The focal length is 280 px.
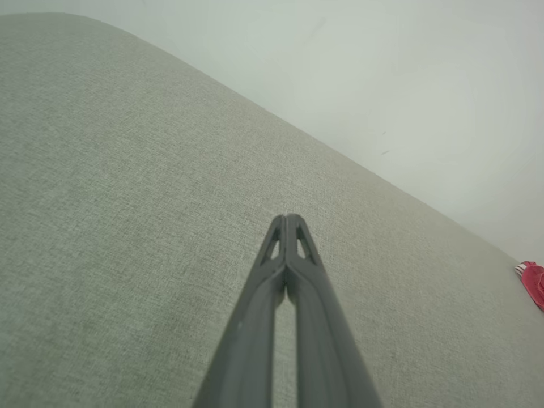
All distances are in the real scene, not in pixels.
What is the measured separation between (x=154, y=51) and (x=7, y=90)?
0.236 m

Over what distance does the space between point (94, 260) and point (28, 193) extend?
2.44 inches

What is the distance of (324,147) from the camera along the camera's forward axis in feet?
1.488

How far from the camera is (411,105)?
0.576m

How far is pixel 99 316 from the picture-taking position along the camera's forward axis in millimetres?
148

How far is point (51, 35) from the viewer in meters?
0.318

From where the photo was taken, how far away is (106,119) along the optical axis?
0.807 ft

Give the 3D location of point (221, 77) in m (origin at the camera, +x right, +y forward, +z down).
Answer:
(-0.105, 0.594, -0.266)

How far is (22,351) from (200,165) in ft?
0.580

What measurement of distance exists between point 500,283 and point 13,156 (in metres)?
0.598

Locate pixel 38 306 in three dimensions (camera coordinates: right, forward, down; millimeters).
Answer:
(-120, 139, 53)

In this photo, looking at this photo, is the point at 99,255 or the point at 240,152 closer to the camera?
the point at 99,255

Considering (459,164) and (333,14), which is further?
(459,164)

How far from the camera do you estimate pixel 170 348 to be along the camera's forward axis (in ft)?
0.502

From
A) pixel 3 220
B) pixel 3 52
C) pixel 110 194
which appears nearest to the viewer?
pixel 3 220

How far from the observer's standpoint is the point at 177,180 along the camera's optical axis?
0.761 ft

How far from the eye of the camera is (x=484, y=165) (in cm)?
62.5

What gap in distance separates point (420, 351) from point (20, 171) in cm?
33.5

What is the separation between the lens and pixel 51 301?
0.468 ft

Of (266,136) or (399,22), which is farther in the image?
(399,22)

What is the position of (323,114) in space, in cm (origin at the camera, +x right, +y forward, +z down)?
(11.4, 61.1, -19.7)

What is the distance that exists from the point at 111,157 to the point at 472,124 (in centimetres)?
68.1

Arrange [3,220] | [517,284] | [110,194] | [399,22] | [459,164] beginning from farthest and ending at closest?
[459,164] → [399,22] → [517,284] → [110,194] → [3,220]
